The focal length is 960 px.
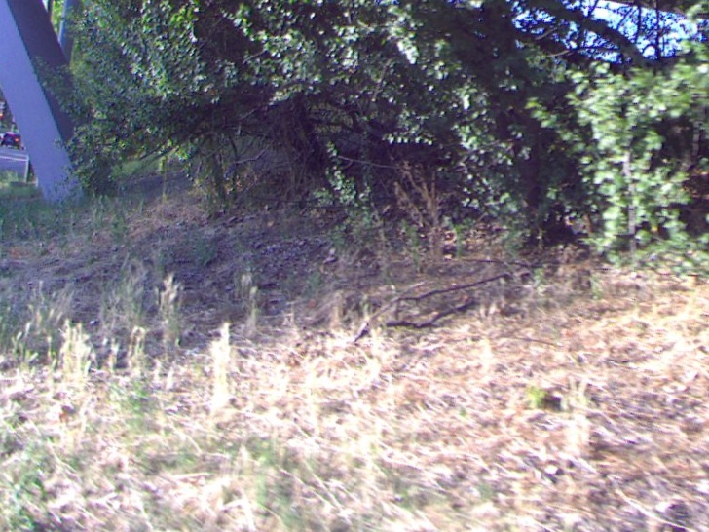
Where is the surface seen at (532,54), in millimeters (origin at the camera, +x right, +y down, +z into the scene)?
(1200, -1371, 6317)

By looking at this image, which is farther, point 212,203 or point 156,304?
point 212,203

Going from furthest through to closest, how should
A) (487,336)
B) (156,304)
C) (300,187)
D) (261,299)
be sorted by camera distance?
(300,187) → (156,304) → (261,299) → (487,336)

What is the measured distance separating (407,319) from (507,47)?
5.67ft

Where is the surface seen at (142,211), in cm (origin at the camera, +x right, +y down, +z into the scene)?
(-214, -54, 1000)

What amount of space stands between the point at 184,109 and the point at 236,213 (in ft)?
4.15

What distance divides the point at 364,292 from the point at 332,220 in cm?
215

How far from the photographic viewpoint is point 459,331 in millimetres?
5550

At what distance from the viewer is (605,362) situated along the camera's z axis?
4.92 meters

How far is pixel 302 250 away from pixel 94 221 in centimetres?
293

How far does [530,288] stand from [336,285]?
1.44 metres

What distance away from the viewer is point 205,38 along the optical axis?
26.9 ft

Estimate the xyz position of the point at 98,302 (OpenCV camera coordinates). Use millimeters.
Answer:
(-1780, 238, 6964)

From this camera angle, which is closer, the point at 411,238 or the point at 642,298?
the point at 642,298

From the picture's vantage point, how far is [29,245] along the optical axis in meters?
9.65

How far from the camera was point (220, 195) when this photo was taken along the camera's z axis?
9.89m

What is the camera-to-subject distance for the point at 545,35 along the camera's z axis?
18.5 feet

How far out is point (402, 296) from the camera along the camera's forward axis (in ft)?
17.6

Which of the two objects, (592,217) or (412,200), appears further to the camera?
(412,200)

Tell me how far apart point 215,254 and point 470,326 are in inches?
116

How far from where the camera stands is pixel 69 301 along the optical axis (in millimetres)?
6578

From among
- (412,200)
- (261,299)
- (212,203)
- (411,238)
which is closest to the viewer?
(261,299)

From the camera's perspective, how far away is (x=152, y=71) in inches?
360
